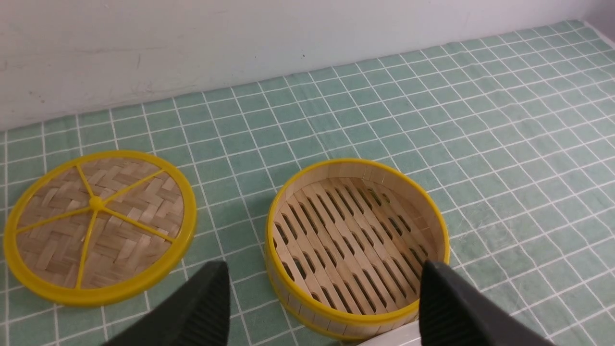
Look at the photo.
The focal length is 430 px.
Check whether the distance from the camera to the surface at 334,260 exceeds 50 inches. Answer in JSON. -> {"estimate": false}
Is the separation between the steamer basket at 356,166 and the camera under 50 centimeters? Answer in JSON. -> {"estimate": false}
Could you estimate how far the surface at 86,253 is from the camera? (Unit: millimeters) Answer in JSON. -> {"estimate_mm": 497}
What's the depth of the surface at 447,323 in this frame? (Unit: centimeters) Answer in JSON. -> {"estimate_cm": 9.7}
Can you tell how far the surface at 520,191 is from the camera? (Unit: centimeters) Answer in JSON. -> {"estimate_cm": 68.1}
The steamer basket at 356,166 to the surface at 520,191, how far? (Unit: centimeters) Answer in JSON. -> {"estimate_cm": 28.3}
